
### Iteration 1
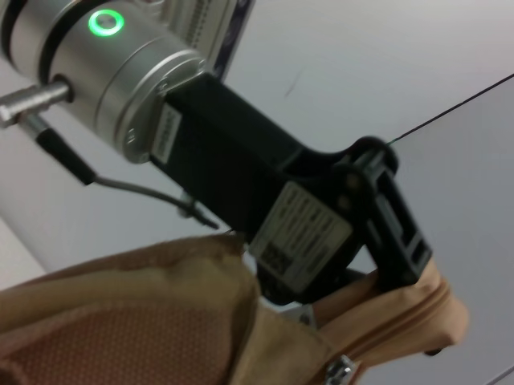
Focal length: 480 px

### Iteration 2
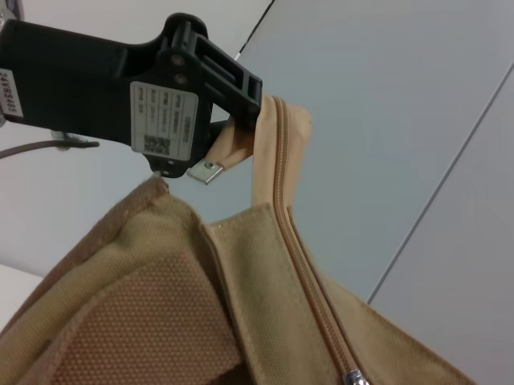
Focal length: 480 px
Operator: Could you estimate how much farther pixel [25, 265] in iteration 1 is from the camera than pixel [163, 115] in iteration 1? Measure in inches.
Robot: 17.7
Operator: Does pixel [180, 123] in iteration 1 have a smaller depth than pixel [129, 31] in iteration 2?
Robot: yes
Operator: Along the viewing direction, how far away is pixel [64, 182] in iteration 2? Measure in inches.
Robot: 27.1
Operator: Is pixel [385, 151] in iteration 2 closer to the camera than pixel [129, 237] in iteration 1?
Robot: yes
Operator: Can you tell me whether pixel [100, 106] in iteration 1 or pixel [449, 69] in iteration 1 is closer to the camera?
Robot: pixel [100, 106] in iteration 1
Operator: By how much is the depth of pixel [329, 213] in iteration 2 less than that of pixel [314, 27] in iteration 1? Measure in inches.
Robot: 4.1
